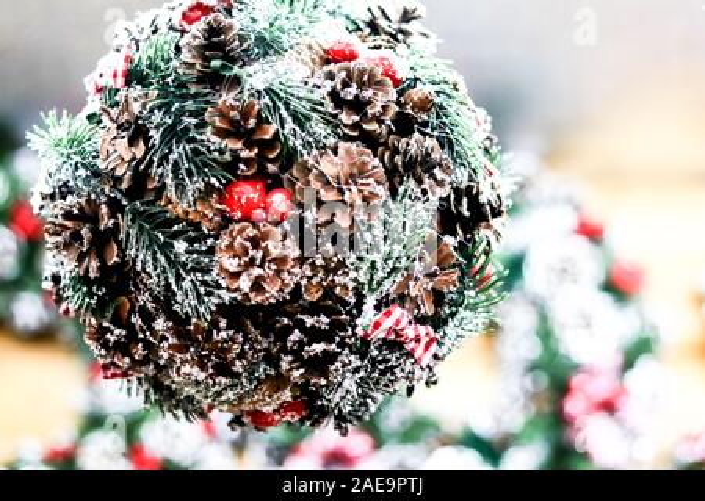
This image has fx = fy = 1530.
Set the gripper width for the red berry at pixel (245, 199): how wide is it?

Roughly 1.8 cm.

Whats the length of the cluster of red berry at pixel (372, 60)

Roughly 3.5 cm.

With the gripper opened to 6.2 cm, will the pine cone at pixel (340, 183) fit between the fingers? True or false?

True.

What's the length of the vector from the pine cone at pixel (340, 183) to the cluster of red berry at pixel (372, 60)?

Roughly 6.2 cm.

